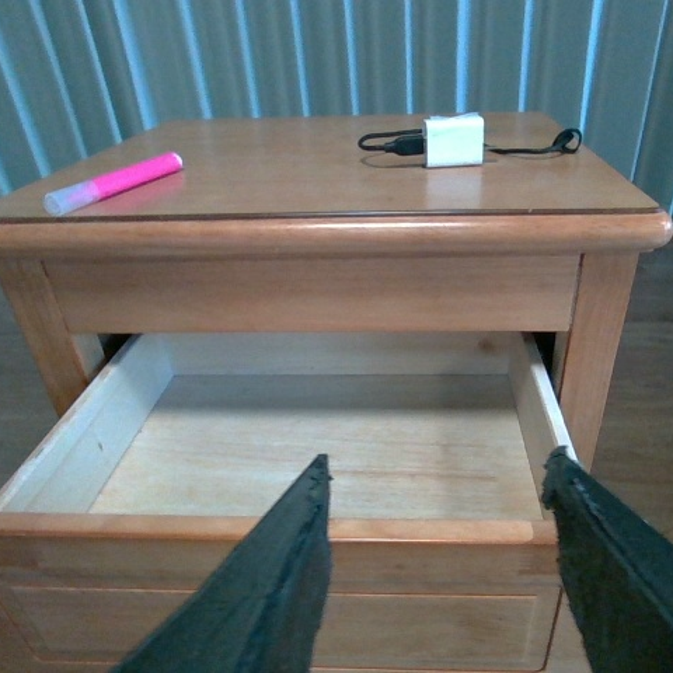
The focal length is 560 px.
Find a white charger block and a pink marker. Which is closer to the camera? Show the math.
White charger block: at (454, 139), depth: about 44.2 cm
Pink marker: at (73, 196), depth: about 38.1 cm
Depths: 38.1 < 44.2
Closer to the camera: pink marker
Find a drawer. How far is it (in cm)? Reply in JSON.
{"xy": [192, 431], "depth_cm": 48.8}
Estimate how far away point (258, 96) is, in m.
1.560
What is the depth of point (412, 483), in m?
0.427
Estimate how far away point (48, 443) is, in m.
0.366
